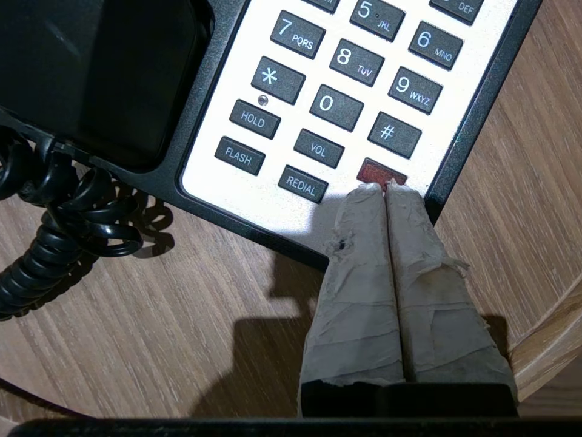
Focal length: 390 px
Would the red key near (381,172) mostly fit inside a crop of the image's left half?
no
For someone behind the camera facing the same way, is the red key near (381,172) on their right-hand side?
yes
